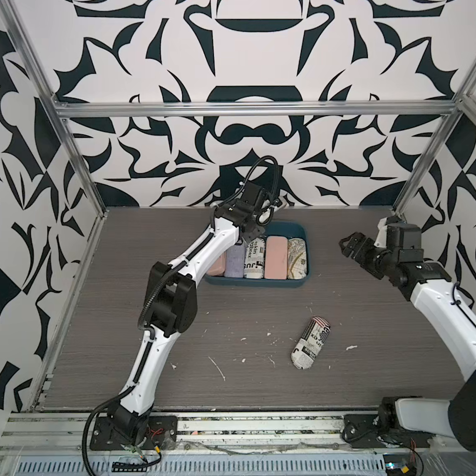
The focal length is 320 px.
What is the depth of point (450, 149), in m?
1.00
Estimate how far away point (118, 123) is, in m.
1.00
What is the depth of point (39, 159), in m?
0.90
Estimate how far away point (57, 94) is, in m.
0.92
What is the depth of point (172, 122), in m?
1.00
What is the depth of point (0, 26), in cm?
75.7
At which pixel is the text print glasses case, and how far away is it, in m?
(254, 263), 0.984 m
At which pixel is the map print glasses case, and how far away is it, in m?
(297, 250), 1.015 m
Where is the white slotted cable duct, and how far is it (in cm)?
(234, 465), 71.8 cm
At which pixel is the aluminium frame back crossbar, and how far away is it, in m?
(60, 108), 0.931 m
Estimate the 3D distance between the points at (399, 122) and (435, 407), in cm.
82.9
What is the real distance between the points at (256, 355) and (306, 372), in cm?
14.3
